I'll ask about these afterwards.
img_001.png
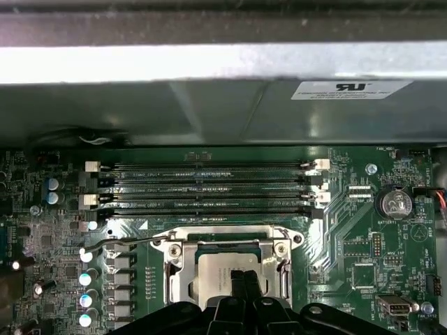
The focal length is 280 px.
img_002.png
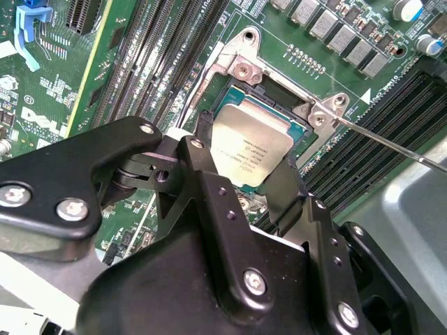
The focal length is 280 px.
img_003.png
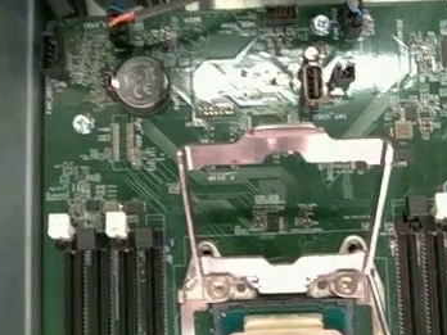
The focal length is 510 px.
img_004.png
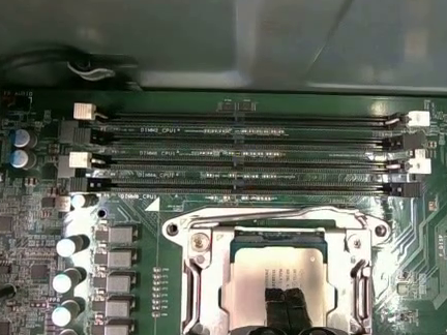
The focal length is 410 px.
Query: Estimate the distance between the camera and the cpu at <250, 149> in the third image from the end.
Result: The camera is 15 cm from the cpu at <250, 149> in the third image from the end.
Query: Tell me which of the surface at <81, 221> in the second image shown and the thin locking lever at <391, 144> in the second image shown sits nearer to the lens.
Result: I'd say the surface at <81, 221> in the second image shown.
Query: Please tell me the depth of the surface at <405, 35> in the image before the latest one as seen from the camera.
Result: The surface at <405, 35> in the image before the latest one sits about 20 cm away.
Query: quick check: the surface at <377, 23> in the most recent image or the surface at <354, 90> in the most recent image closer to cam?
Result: Should be the surface at <377, 23> in the most recent image.
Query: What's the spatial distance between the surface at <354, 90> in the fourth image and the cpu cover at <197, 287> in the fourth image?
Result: It's about 11 cm.
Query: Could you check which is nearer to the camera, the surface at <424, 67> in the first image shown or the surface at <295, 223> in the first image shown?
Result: It's the surface at <424, 67> in the first image shown.
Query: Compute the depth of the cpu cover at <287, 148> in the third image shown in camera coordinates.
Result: Close to 14 cm.
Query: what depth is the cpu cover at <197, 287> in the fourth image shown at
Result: Depth: 18 cm.
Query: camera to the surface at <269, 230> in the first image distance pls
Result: Estimated at 18 cm.
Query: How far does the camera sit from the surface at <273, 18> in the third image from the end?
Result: Around 12 cm.
